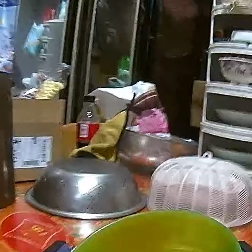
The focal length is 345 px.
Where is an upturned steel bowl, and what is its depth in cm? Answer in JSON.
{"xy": [85, 186], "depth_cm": 63.1}
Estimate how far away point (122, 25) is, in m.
1.333
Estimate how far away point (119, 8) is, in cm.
130.2
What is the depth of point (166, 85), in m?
1.514
